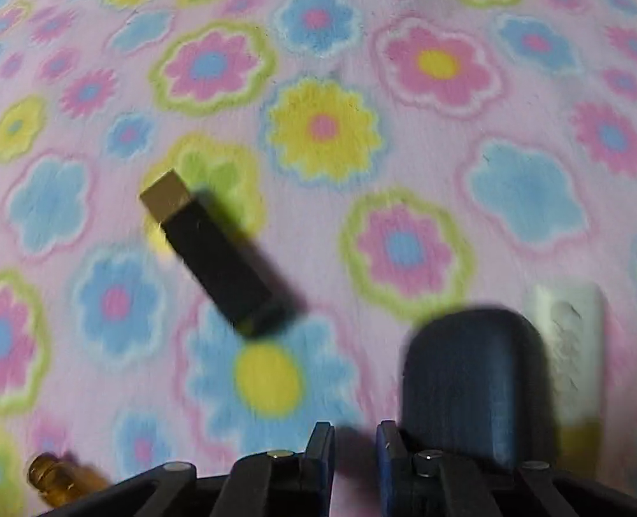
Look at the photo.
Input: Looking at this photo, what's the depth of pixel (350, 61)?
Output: 23.5 cm
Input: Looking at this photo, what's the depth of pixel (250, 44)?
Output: 24.9 cm
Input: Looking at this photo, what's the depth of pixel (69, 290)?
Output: 21.0 cm
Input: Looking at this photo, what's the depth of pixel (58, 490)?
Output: 16.6 cm
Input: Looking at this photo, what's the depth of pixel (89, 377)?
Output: 19.2 cm
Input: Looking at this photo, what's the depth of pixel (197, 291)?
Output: 19.9 cm
